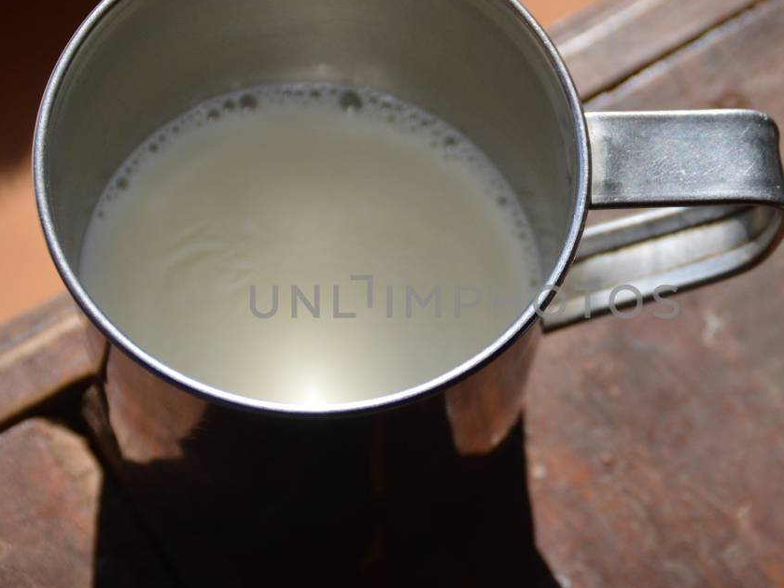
Looking at this photo, what's the depth of the cup rim seen at (278, 405)? Answer in centimeters. Roughly is fine. Just the number. 23
Where along the depth axis is the cup handle seen at (690, 203), counting from the camera? Answer in centimeters. Roughly is fine. Just the number. 25
